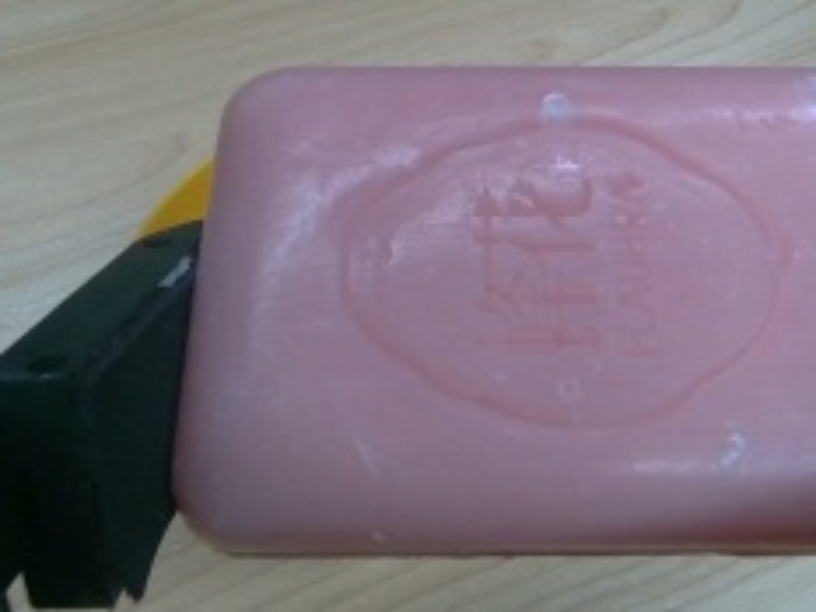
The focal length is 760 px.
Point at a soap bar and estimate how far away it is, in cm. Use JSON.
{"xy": [565, 323], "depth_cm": 7.6}
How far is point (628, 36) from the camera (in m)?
0.276
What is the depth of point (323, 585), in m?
0.191
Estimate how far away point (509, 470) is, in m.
0.071
